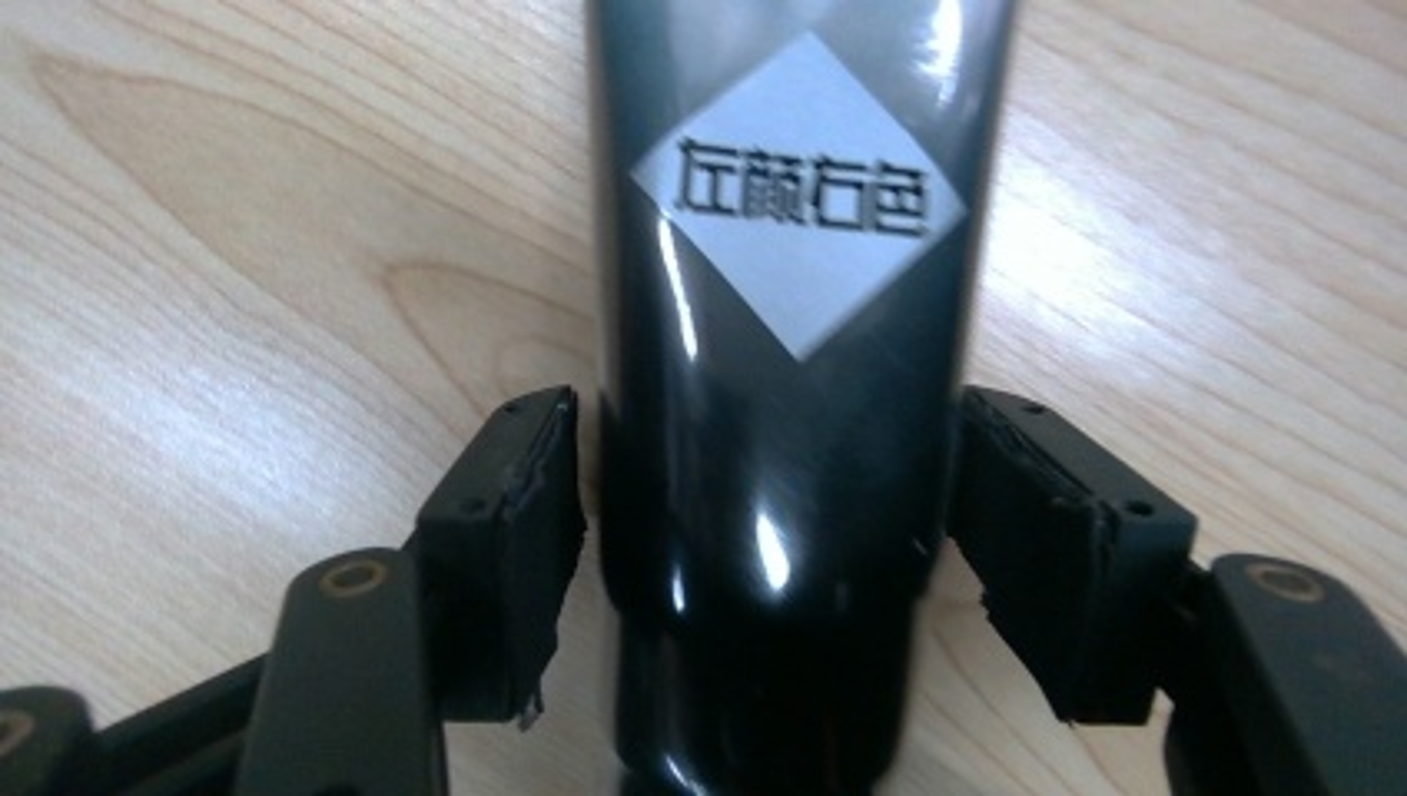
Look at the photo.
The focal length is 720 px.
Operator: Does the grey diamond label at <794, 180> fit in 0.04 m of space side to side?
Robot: yes
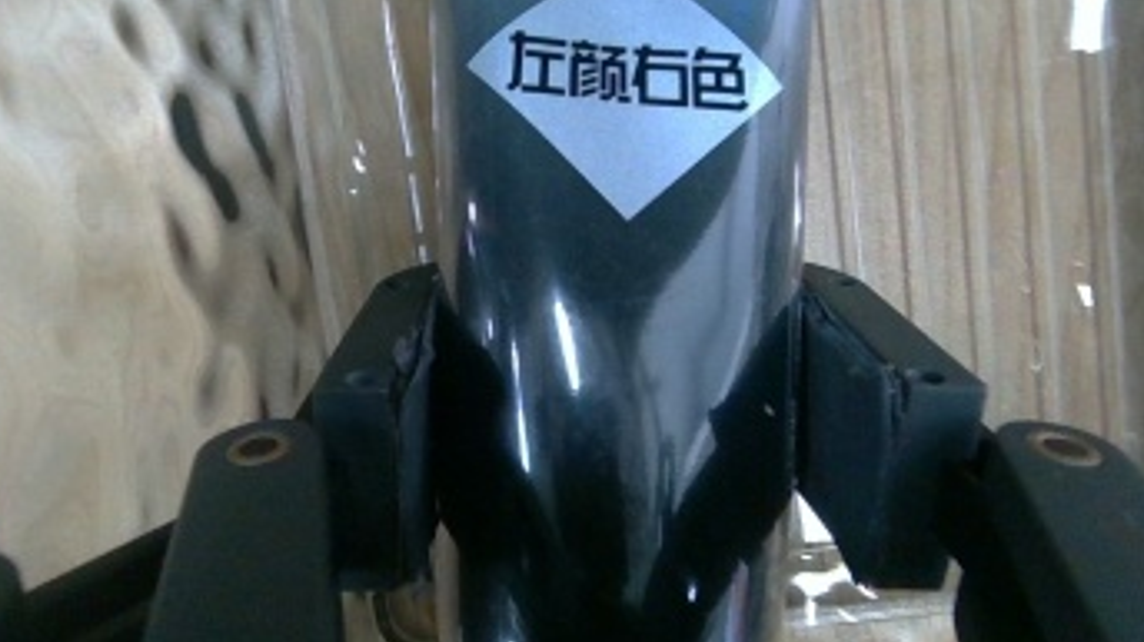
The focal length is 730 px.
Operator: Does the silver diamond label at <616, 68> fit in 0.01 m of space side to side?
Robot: no
